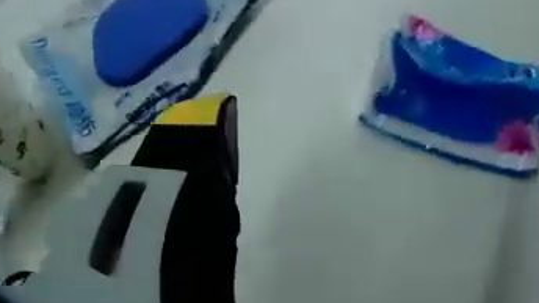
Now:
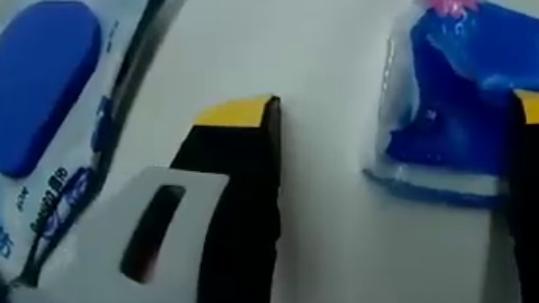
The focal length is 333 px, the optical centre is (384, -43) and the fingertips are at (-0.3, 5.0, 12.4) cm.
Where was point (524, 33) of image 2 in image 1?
[474, 58]
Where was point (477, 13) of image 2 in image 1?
[442, 40]
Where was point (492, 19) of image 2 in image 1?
[453, 46]
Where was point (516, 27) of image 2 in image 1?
[469, 53]
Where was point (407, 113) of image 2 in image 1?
[386, 87]
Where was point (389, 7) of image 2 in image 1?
[384, 27]
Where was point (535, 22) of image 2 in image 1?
[484, 54]
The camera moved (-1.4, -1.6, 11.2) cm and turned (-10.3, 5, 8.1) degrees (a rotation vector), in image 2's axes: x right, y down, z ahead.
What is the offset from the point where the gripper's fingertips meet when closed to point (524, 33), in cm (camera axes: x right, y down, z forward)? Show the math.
Match in image 1: (474, 58)
Lens distortion: noticeable, but triangulation still works here
Corrected for the turn = (474, 58) rotated by (10.3, -5, -8.1) degrees = (449, -17)
Shift in x = 449 - 524 = -75 px
Pixels from centre = 449 - 384 = 65 px
Depth = (focal length * move right - pixels from centre * move ahead) / shift = (333 * (-1.4) - 65 * 11.2) / (-75) = (-466.2 - 728) / (-75) = -1194.2 / (-75) = 15.9 cm
Right of the camera: about 7.2 cm
Down from the camera: about 4.0 cm
From the fingertips = (right, down, depth) - fingertips = (7.2, 4.0, 15.9) - (-0.3, 5.0, 12.4) = (7.5, -1.0, 3.5) cm
Would closing now pinch that exact spot? no
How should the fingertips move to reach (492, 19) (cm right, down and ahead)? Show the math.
Match in image 1: (453, 46)
Lens distortion: small
Corrected for the turn = (453, 46) rotated by (10.3, -5, -8.1) degrees = (429, -25)
Shift in x = 429 - 492 = -63 px
Pixels from centre = 429 - 384 = 45 px
Depth = (focal length * move right - pixels from centre * move ahead) / shift = (333 * (-1.4) - 45 * 11.2) / (-63) = (-466.2 - 504) / (-63) = -970.2 / (-63) = 15.4 cm
Right of the camera: about 5.2 cm
Down from the camera: about 3.0 cm
From the fingertips = (right, down, depth) - fingertips = (5.2, 3.0, 15.4) - (-0.3, 5.0, 12.4) = (5.5, -2.0, 3.0) cm
Would closing now pinch that exact spot? no
